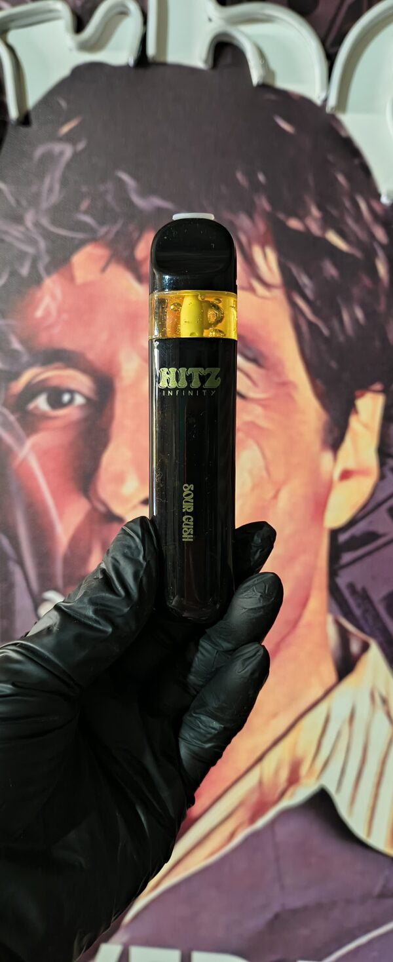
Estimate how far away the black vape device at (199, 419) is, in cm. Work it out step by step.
Edge pixels: (194, 216), (191, 620)
Actual size across the line of sight ≈ 10.8 cm
Size in pixels = sqrt((194 - 191)^2 + (620 - 216)^2) = 404 px
Focal length ≈ 600 px
Distance = focal length * actual size / size in pixels = 600 * 10.8 / 404 = 16.0 cm
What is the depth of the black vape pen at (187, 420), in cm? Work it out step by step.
Edge pixels: (192, 216), (192, 620)
Actual size across the line of sight ≈ 10.8 cm
Size in pixels = 620 - 216 = 404 px
Distance = focal length * actual size / size in pixels = 600 * 10.8 / 404 = 16.0 cm
